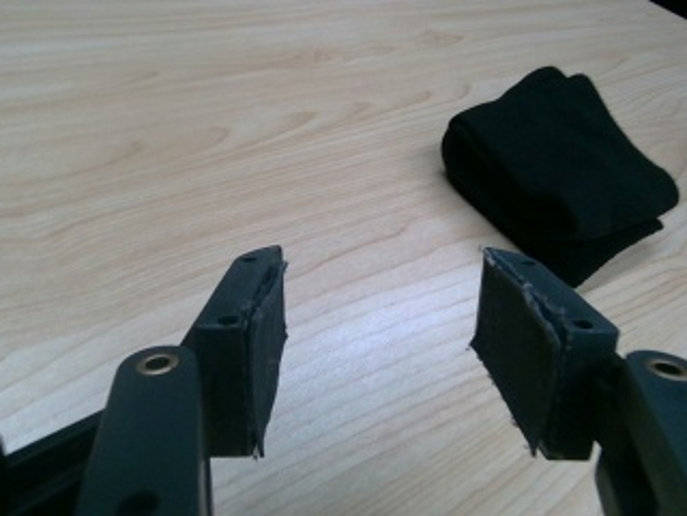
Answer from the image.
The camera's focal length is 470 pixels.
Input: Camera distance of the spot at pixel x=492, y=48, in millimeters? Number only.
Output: 359
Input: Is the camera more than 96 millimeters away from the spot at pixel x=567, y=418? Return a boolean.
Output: false
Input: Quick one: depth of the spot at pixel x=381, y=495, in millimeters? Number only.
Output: 137
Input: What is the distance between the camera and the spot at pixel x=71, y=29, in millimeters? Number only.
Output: 279
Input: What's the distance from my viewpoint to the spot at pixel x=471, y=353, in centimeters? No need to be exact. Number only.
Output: 17
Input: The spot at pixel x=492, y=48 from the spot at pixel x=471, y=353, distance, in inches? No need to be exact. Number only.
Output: 11
